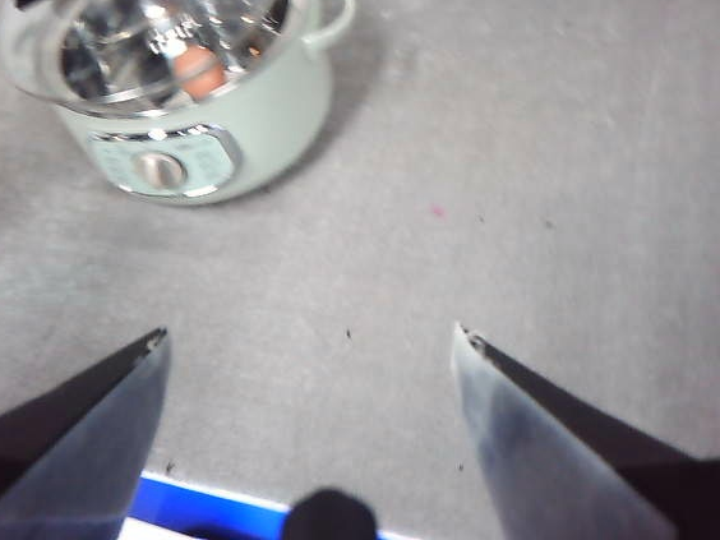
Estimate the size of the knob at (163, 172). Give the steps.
Actual span: about 3.7 cm
Endpoints: (144, 153), (177, 187)
Apparent span = sqrt((177 - 144)^2 + (187 - 153)^2) = 47 px
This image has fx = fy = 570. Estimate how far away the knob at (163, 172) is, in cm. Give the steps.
Depth = focal length * actual span / apparent span = 570 * 3.7 / 47 = 44.9 cm
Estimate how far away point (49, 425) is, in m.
0.084
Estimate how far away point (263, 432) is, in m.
0.421
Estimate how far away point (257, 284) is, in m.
0.485
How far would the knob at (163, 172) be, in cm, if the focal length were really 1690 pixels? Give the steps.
Depth = focal length * actual span / apparent span = 1690 * 3.7 / 47 = 133.0 cm
